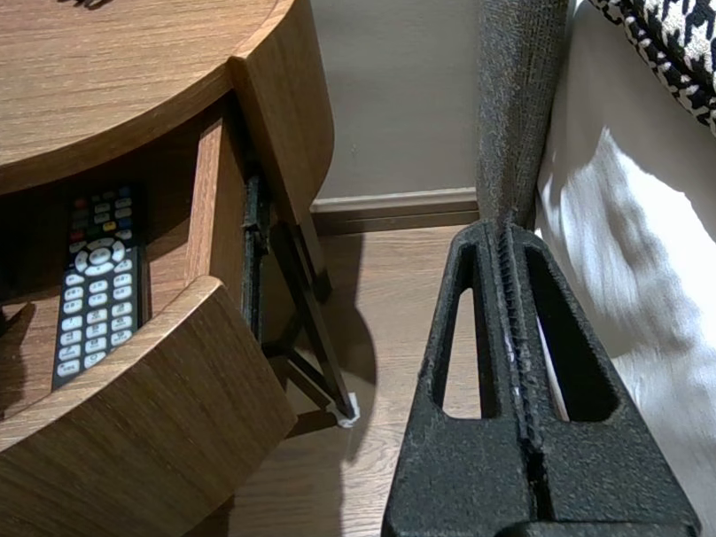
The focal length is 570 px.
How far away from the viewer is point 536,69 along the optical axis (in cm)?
41.0

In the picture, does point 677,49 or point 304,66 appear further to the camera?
point 304,66

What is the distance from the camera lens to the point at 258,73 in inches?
14.77

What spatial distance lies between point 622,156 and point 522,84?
126 mm

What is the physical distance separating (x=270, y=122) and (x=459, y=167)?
0.577m

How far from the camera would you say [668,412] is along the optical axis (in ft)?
0.949

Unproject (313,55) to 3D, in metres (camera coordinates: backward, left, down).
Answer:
(-0.450, 0.033, -0.166)

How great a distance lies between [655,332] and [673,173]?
0.090 meters

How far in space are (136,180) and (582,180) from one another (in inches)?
12.04

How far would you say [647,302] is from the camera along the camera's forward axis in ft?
1.021

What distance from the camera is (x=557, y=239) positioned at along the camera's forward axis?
18.37 inches

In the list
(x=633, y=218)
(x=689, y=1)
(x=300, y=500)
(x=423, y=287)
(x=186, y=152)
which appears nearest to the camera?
(x=689, y=1)

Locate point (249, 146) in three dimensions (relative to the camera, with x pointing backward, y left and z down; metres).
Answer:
(-0.408, 0.073, -0.085)

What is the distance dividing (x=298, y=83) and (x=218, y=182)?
0.400 feet

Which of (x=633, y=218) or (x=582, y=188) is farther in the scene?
(x=582, y=188)

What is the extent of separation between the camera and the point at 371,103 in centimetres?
83.6

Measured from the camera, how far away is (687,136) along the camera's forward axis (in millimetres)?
281

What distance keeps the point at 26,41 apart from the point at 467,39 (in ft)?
1.662

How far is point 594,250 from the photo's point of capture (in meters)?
0.383

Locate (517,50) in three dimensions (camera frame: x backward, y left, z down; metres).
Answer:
(-0.410, -0.119, -0.163)

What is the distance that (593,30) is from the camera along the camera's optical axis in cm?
36.6

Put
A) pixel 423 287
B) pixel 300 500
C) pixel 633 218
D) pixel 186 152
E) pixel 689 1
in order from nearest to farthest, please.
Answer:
pixel 689 1 < pixel 633 218 < pixel 186 152 < pixel 300 500 < pixel 423 287

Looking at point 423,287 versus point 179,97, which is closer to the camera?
point 179,97
